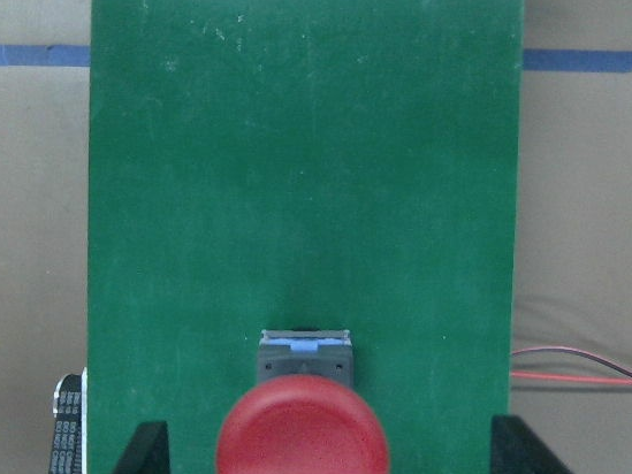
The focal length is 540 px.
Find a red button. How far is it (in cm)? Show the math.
Position in the image: (303, 450)
Opposite edges: (218, 444), (386, 444)
Apparent size = 386 - 218 = 168 px
True size ≈ 5.0 cm
Distance = focal length * true size / apparent size = 540 * 5.0 / 168 = 16.1 cm
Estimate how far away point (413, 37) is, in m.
0.180
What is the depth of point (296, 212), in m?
0.185
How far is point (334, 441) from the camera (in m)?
0.151
